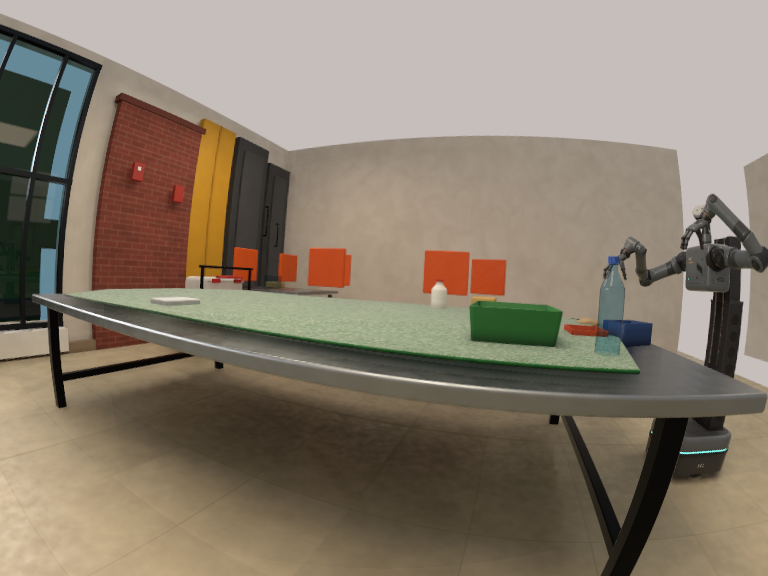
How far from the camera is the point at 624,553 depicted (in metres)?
0.61

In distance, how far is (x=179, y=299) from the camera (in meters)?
1.50

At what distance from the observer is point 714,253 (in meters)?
1.22

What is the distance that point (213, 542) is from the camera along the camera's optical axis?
94.5cm

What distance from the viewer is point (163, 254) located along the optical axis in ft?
13.31

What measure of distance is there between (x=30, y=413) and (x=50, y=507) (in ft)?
3.71

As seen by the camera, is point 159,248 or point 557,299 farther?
point 557,299

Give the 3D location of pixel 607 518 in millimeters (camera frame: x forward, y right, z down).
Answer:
(833, 729, 752)

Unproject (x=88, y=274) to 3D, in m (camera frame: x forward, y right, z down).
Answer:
(3.117, -3.392, -0.155)

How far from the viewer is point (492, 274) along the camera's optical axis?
4.08 meters

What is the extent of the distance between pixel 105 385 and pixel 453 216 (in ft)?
17.31

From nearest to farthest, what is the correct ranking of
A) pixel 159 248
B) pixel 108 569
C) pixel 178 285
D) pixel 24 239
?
pixel 108 569 → pixel 24 239 → pixel 159 248 → pixel 178 285

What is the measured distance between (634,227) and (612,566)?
5.61 meters

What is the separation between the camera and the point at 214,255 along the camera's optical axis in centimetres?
498.4

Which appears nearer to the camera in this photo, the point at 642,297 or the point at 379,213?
the point at 642,297

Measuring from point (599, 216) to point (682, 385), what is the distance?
17.445 feet

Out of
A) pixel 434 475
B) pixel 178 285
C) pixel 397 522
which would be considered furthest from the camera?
pixel 178 285

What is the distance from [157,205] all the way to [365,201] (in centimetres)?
353.0

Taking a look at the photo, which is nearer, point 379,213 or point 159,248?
point 159,248

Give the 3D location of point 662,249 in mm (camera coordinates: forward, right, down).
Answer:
(4558, 4530, -626)

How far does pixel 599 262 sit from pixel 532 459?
4.34 meters

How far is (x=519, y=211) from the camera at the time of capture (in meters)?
5.37

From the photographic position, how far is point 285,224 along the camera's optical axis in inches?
263.92
